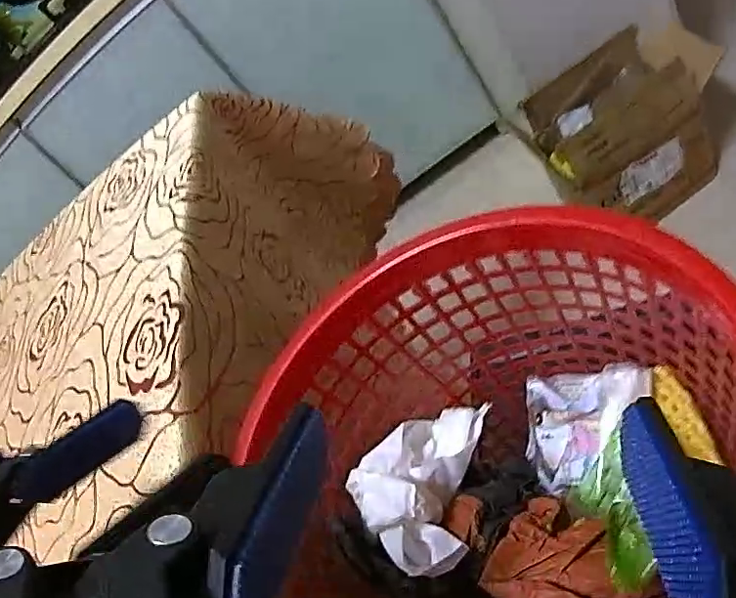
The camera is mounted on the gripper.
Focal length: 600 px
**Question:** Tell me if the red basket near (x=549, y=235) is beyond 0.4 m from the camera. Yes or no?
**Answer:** No.

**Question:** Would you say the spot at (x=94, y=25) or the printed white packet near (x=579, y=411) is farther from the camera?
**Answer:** spot at (x=94, y=25)

